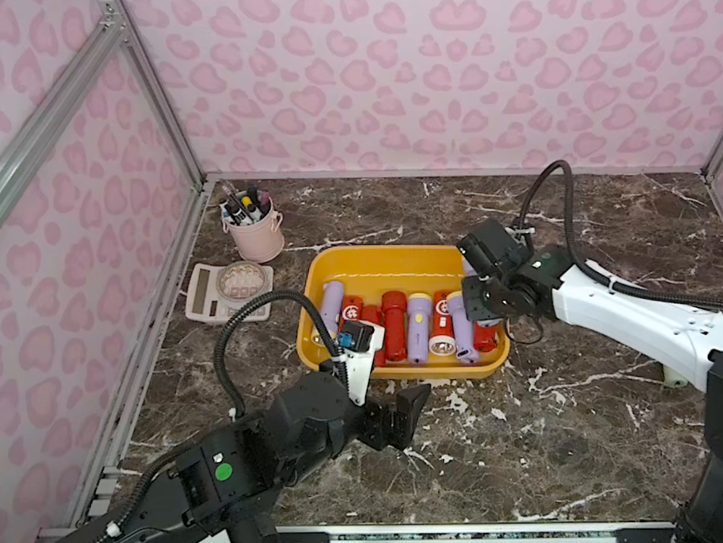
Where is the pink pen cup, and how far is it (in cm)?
(259, 241), 105.5 cm
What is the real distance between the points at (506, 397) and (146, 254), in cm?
75.8
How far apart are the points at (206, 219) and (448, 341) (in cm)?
59.8
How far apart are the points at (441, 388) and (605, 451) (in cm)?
27.6
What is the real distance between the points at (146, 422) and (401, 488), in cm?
43.2
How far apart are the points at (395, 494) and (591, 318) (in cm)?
44.4
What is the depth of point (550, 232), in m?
1.128
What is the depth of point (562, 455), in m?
0.844
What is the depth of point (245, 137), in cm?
119.2
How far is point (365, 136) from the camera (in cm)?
119.4
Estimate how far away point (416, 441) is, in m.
0.857
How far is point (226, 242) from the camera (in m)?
1.115
